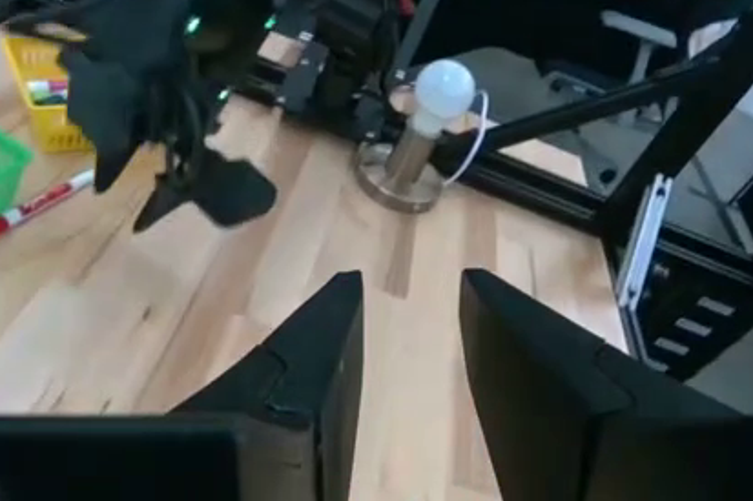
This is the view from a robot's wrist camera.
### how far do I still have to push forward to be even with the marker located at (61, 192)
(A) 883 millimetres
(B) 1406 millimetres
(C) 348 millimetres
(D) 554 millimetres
(C)

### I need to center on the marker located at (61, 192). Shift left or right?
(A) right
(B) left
(B)

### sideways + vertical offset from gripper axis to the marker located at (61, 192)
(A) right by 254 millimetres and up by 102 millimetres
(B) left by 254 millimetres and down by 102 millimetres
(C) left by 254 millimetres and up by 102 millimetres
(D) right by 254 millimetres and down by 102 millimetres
(B)

